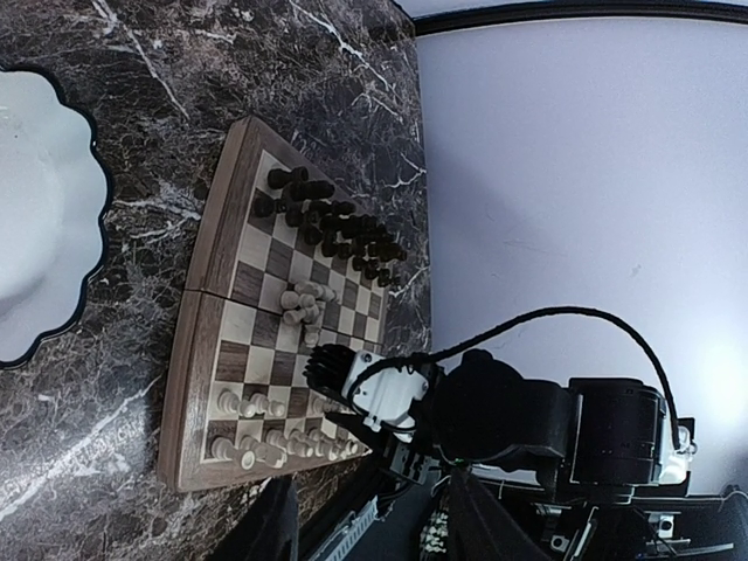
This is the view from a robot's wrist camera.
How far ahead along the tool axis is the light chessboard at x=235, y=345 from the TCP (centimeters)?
17.7 centimeters
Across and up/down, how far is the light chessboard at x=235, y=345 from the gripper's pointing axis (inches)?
left 3.9 inches; down 2.8 inches
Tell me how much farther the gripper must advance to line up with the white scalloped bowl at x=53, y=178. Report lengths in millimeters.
112 millimeters
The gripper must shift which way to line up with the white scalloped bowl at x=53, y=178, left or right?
left
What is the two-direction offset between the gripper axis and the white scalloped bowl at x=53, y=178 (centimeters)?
left 17.2 centimeters; up 7.1 centimeters
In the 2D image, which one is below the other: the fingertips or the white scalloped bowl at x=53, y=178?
the fingertips
